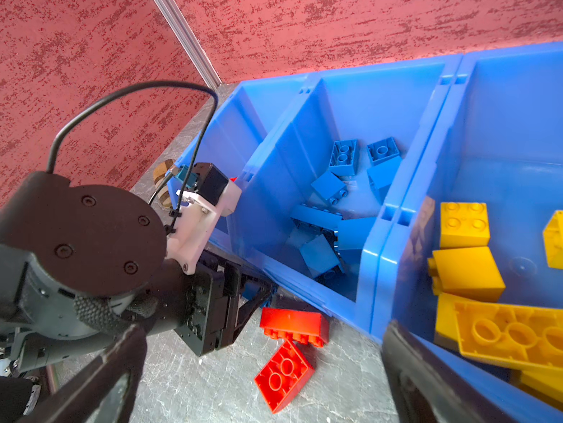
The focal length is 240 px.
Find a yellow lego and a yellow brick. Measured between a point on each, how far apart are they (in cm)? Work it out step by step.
Yellow lego: at (464, 217), depth: about 21.0 cm
Yellow brick: at (466, 271), depth: about 19.4 cm
Offset across the image: about 4.1 cm
Depth offset = 21.0 - 19.4 = 1.6 cm
Distance = sqrt(offset across the image^2 + depth offset^2) = sqrt(4.1^2 + 1.6^2) = 4.4 cm
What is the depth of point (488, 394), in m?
0.141
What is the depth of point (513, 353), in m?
0.147
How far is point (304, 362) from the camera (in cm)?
22.2
